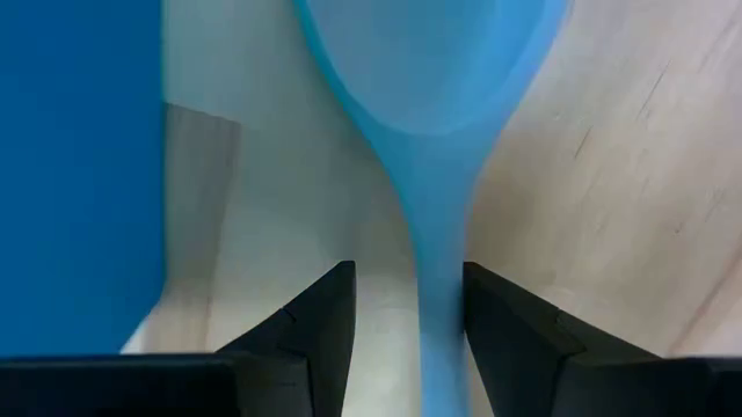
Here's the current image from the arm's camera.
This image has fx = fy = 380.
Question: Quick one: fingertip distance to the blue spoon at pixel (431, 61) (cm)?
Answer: 5.9

